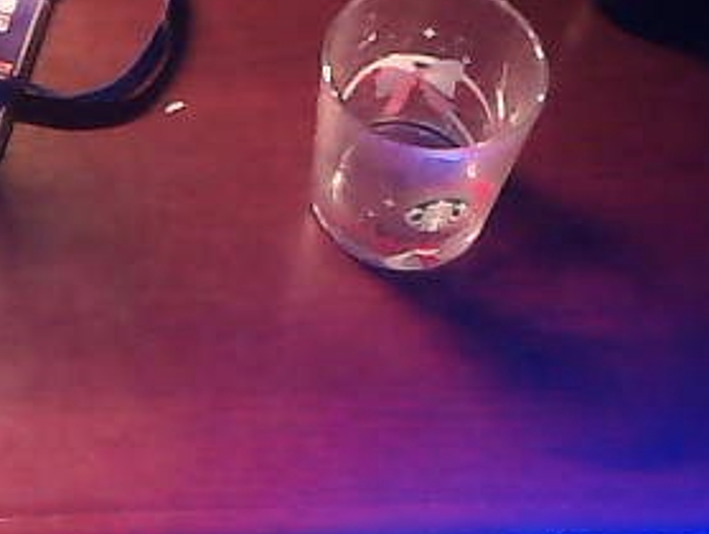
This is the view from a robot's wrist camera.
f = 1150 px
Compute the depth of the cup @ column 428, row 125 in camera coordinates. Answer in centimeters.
46.1cm

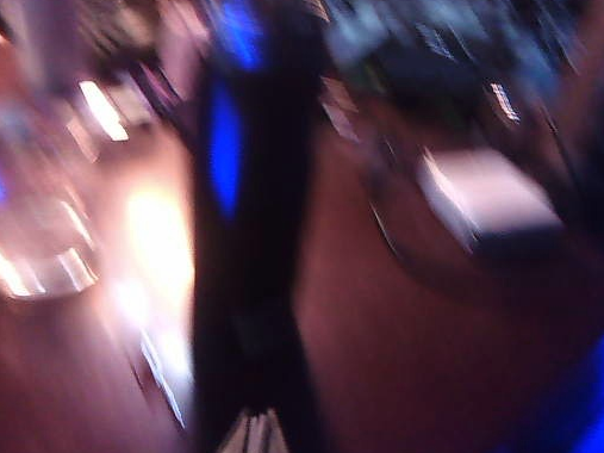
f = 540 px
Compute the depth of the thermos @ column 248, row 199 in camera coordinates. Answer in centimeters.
26.0cm

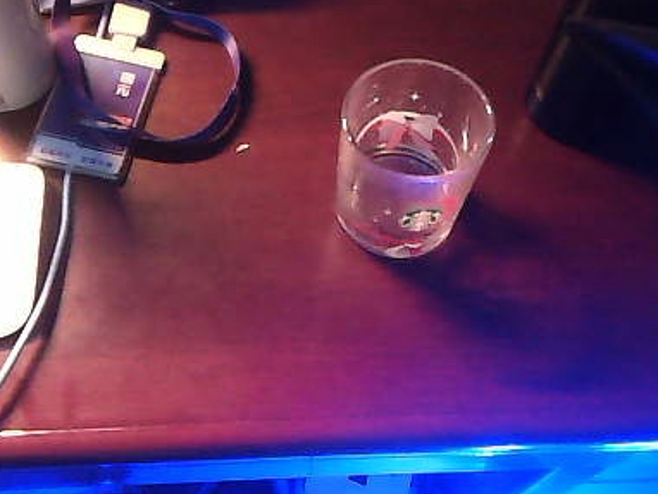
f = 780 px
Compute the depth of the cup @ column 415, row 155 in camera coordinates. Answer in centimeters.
45.6cm

